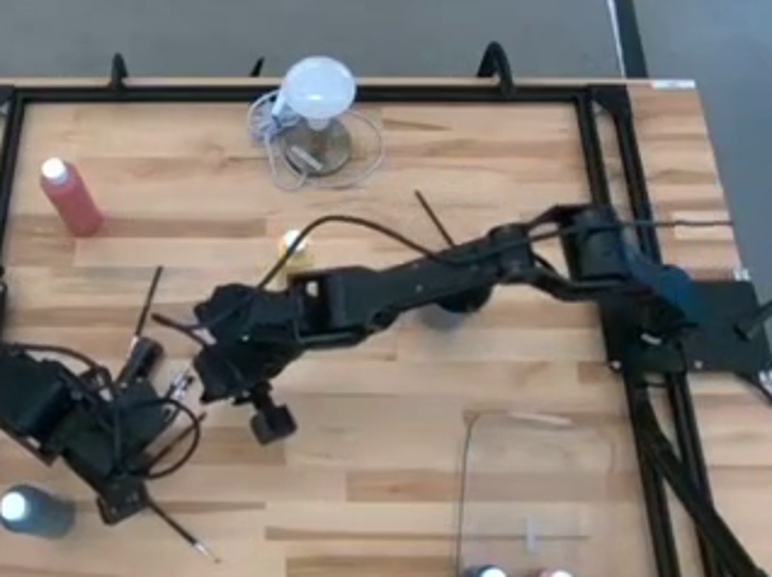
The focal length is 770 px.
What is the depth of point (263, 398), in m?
0.88
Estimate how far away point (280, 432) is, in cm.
85.0
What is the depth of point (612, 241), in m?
0.71
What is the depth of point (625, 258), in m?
0.70
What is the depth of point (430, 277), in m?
0.74
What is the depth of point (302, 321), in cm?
79.5
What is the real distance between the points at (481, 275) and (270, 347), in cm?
25.6
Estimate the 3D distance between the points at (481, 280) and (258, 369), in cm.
27.3
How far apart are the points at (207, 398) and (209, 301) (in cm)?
12.0
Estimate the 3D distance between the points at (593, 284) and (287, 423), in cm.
36.9
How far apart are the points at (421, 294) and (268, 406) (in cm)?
23.7
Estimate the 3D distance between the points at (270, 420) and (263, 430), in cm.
1.3
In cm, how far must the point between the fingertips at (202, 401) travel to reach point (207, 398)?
1.9
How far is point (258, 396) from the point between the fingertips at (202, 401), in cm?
9.4
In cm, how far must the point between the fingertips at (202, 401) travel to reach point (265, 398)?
10.4
